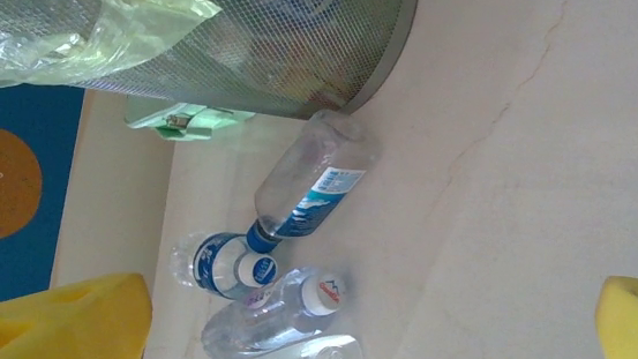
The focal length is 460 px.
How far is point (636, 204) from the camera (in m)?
0.232
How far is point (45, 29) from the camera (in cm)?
23.2
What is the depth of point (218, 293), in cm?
43.7
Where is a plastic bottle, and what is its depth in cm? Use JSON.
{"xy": [291, 311], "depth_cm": 35.3}
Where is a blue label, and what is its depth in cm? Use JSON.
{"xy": [205, 255], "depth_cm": 44.3}
